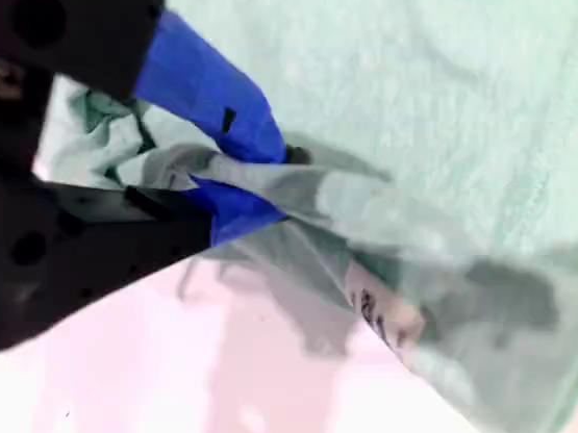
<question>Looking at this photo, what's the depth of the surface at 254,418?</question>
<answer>15.3 cm.</answer>
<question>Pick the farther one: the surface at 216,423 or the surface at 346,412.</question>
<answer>The surface at 216,423.</answer>
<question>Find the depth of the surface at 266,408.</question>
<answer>14.9 cm.</answer>
